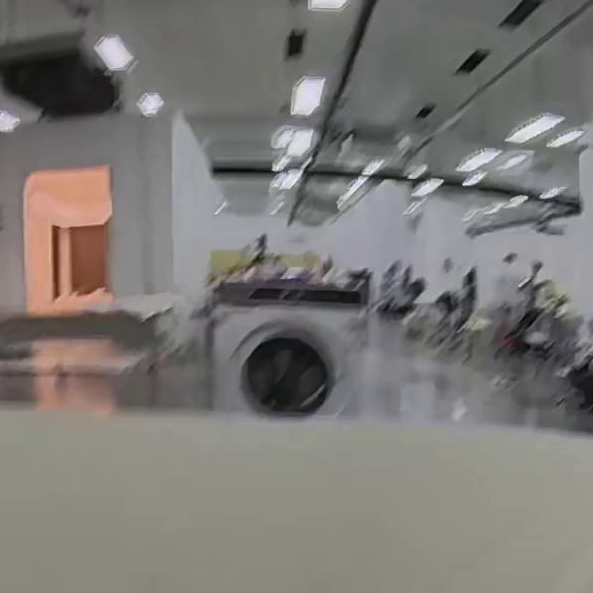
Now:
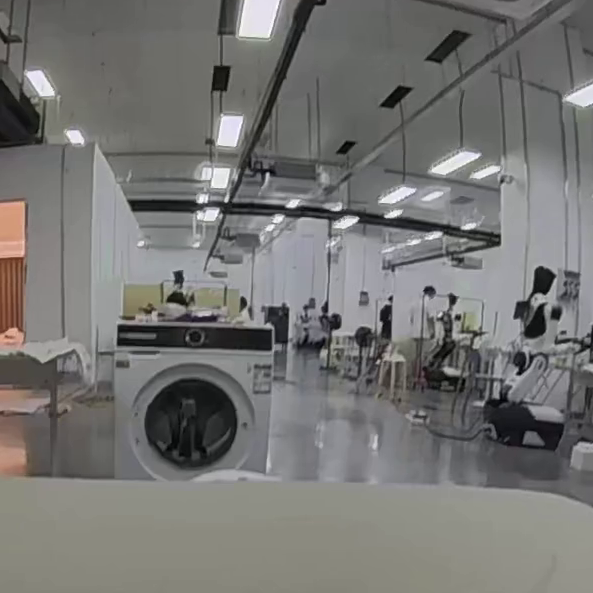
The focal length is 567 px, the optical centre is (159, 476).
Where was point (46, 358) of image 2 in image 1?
[147, 315]
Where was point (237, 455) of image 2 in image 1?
[332, 407]
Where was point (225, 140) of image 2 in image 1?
[302, 106]
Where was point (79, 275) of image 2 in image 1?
[162, 239]
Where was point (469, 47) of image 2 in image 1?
[542, 14]
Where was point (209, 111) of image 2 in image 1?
[285, 78]
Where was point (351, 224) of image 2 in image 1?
[432, 189]
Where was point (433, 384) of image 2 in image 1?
[518, 351]
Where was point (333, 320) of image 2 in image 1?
[416, 285]
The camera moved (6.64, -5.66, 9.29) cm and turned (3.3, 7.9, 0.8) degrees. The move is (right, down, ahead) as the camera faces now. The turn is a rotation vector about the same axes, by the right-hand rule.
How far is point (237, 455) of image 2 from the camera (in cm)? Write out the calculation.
Same point in image 1: (332, 407)
Lens distortion: too large to triangulate
Depth: about 217.1 cm
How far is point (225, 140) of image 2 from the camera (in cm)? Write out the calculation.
Same point in image 1: (302, 106)
Lens distortion: too large to triangulate
Depth: about 702.4 cm
